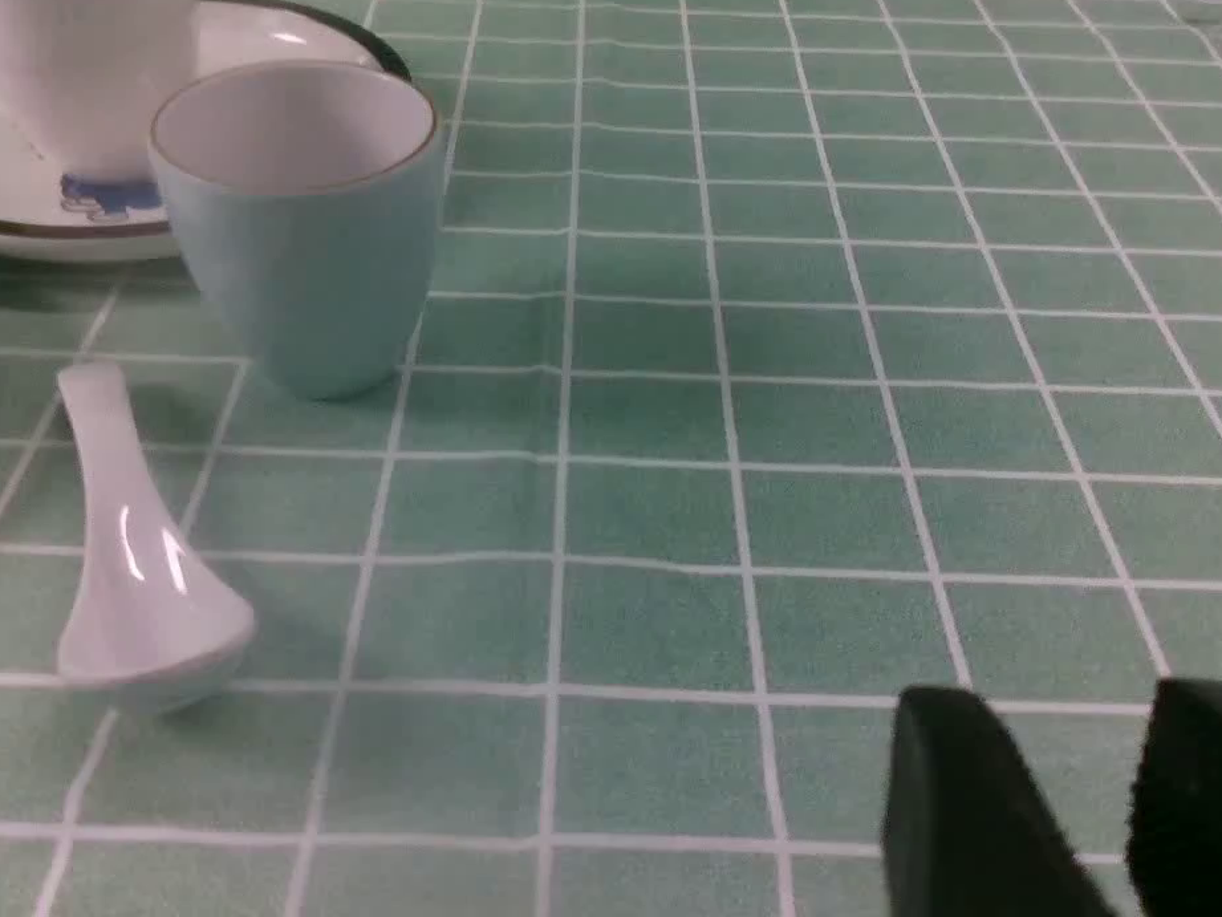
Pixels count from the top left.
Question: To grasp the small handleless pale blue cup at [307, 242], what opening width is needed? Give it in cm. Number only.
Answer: 6.7

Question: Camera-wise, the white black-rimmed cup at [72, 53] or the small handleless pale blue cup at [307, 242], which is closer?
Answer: small handleless pale blue cup

